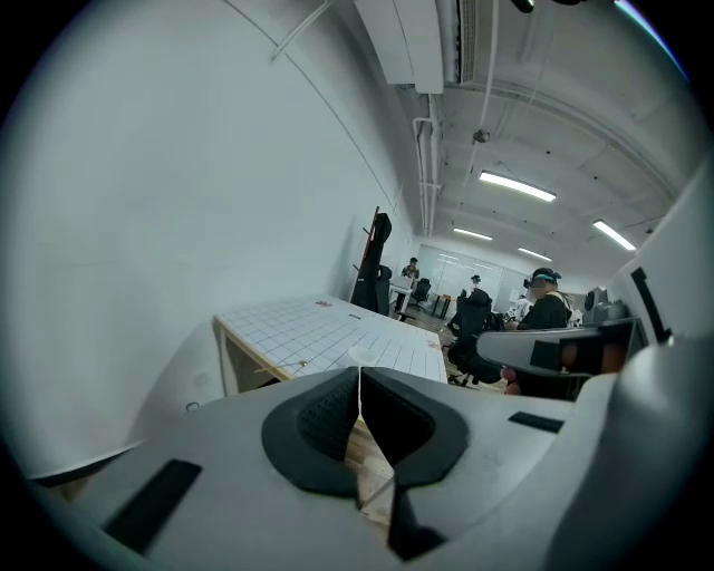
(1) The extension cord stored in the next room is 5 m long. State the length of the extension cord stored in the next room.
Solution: The extension cord is 5 m long.
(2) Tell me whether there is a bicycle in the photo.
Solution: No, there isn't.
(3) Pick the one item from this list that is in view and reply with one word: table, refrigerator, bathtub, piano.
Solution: Table
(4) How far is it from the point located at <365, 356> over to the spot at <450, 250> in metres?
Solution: 5.26
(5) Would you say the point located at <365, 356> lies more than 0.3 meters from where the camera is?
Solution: Yes
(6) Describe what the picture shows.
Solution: A fisheye view over a gripper's grey and black jaws shows a white table with a grid on top beside a white wall, with people and office chairs further back in a room lit by ceiling lights.
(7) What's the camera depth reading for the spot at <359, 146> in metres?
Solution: 1.30
